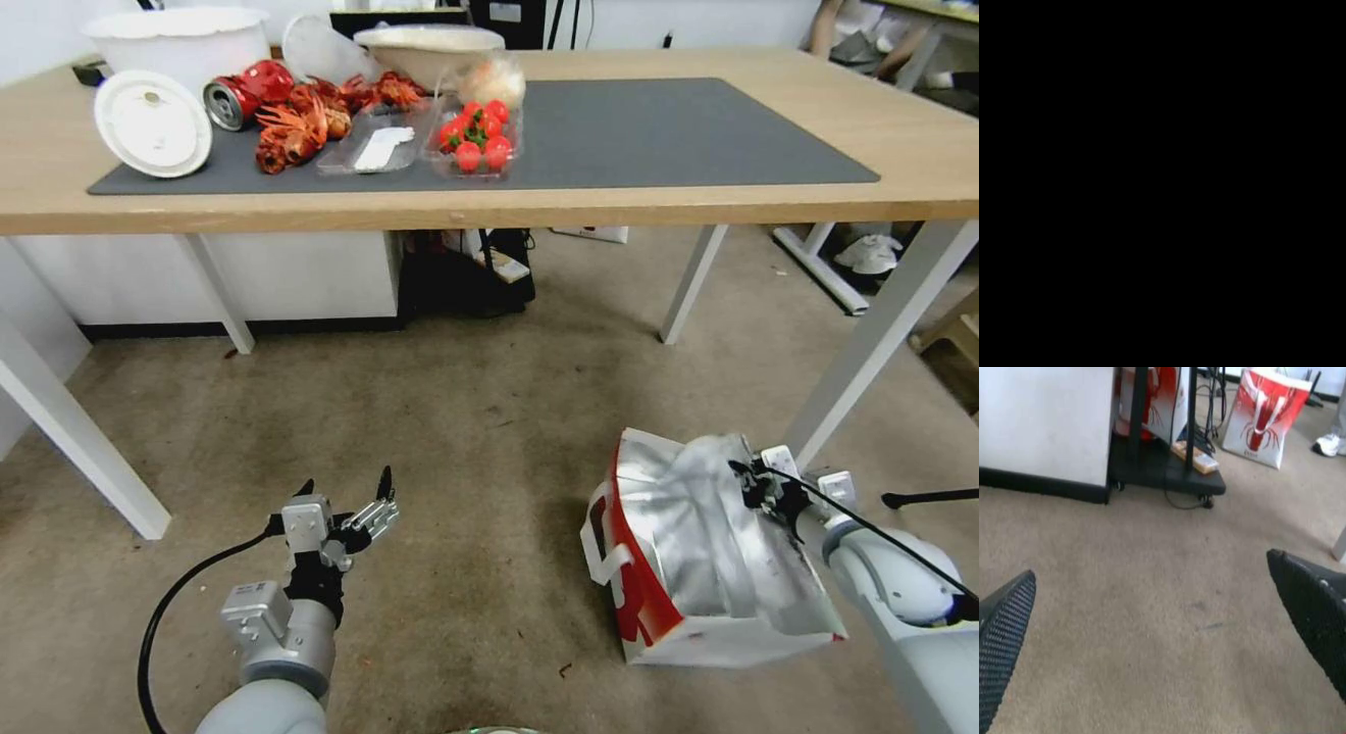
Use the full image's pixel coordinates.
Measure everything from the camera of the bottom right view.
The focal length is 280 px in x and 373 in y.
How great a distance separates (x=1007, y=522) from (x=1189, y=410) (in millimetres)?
621

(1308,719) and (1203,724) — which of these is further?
(1308,719)

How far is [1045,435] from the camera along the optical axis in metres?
0.776

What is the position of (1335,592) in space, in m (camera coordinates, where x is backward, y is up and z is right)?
(-0.088, -0.009, 0.050)

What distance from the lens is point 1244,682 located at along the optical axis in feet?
1.944

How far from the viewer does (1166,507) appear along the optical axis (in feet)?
3.188

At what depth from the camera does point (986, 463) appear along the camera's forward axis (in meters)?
0.787

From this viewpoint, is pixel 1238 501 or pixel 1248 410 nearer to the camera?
pixel 1238 501

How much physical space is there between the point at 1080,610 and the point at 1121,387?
2.240ft

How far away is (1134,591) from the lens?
67.9cm

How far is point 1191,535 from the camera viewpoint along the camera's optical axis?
35.10 inches

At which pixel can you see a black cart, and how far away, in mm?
(1167,473), 974 mm

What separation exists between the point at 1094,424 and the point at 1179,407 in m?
0.317

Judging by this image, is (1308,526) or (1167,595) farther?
(1308,526)

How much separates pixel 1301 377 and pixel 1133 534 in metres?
2.657

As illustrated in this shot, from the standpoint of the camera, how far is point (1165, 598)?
2.263 ft

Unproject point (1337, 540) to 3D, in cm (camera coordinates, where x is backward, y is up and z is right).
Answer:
(-100.0, 2.5, 57.3)

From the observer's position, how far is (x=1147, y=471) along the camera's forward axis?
95.7cm
